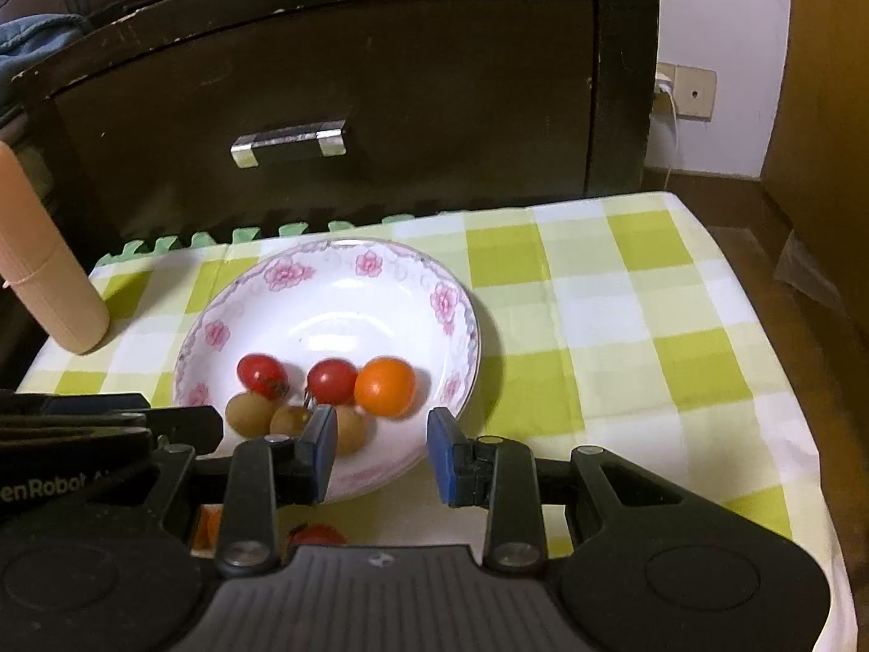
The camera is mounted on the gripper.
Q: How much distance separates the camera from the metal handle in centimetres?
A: around 30.9 centimeters
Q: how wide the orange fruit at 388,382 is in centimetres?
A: around 3.0 centimeters
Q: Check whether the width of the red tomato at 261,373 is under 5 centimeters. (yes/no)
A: yes
